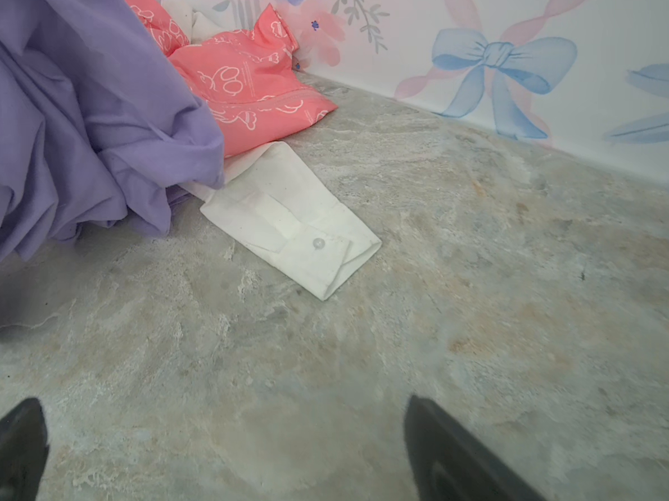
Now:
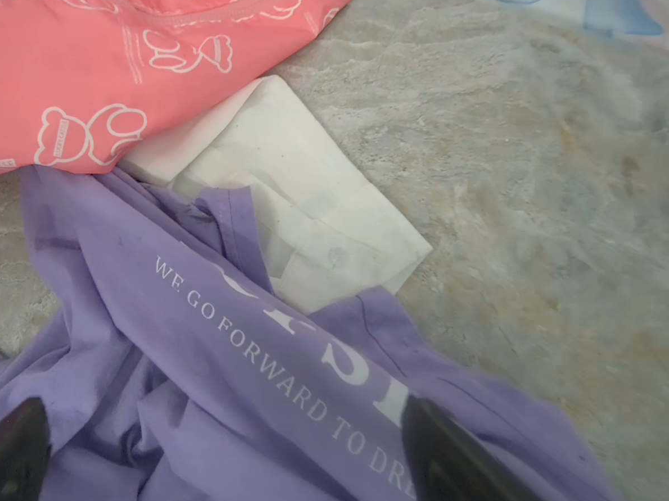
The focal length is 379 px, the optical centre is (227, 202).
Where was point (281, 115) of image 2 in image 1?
[286, 165]
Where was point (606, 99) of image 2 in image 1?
[506, 170]
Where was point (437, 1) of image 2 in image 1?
[395, 111]
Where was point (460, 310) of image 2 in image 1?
[401, 283]
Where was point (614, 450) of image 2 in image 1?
[507, 373]
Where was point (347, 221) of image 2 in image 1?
[325, 224]
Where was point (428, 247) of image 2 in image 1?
[379, 241]
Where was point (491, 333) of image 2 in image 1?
[422, 298]
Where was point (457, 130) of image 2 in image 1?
[404, 181]
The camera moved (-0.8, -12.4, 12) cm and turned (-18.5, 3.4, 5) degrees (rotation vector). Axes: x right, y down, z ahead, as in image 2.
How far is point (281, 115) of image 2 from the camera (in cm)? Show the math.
Same point in image 1: (286, 165)
Lens distortion: small
Without the rotation = (286, 165) rotated by (18.5, -3.4, -5) degrees = (258, 29)
Parallax in y = 29 - 115 = -86 px
Pixels from centre = 29 - 202 = -173 px
Depth = (focal length * move down - pixels from centre * move ahead) / parallax = (379 * (-12.4) - (-173) * 12) / (-86) = (-4699.6 - (-2076)) / (-86) = -2623.6 / (-86) = 30.5 cm
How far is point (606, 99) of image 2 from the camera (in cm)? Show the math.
Same point in image 1: (506, 170)
Lens distortion: small
Without the rotation = (506, 170) rotated by (18.5, -3.4, -5) degrees = (487, 17)
Parallax in x = 487 - 606 = -119 px
Pixels from centre = 487 - 227 = 260 px
Depth = (focal length * move right - pixels from centre * move ahead) / parallax = (379 * (-0.8) - 260 * 12) / (-119) = (-303.2 - 3120) / (-119) = -3423.2 / (-119) = 28.8 cm
